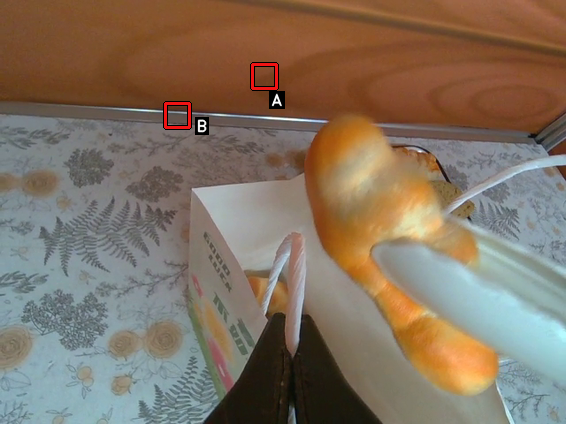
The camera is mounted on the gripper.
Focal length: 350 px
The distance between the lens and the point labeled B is fifty-five centimetres.
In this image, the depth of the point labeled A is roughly fifty-four centimetres.
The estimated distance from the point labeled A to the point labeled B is fifteen centimetres.
